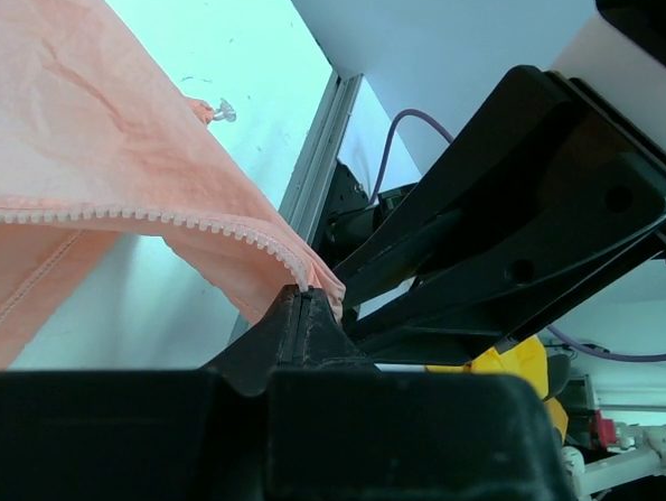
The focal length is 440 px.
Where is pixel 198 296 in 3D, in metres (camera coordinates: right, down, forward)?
(-0.101, 0.034, 0.326)

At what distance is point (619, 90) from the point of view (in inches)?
5.37

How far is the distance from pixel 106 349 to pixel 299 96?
34.3 centimetres

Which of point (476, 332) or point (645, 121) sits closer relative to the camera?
point (645, 121)

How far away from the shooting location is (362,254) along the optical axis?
154 mm

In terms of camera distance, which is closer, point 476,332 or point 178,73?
point 476,332

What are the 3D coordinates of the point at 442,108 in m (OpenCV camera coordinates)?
(0.165, -0.214, 0.663)

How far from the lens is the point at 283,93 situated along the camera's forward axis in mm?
468

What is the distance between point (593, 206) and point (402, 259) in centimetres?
6.2

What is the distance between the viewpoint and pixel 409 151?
2.470 ft

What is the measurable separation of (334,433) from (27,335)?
251mm

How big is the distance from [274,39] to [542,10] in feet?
1.066

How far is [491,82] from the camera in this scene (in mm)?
610

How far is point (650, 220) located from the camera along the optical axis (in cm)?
11.8

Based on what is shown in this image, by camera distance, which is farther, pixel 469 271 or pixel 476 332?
pixel 476 332

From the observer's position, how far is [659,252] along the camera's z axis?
14.0cm

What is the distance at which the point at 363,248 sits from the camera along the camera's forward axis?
15.5 centimetres

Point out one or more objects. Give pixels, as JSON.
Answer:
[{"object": "zipper", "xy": [140, 214]}]
